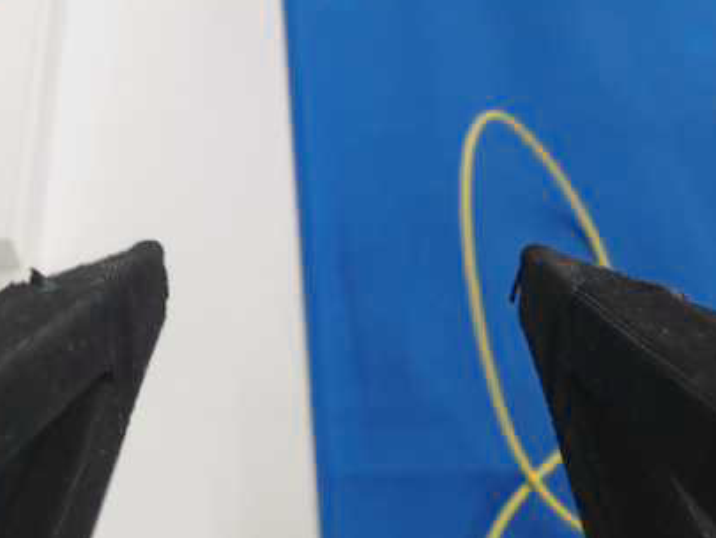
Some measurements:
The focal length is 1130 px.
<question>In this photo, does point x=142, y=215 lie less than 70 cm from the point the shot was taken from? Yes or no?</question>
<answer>yes</answer>
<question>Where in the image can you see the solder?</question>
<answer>x=465, y=250</answer>
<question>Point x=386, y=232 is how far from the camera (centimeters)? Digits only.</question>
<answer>38.8</answer>
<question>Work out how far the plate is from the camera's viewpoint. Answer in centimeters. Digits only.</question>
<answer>not visible</answer>
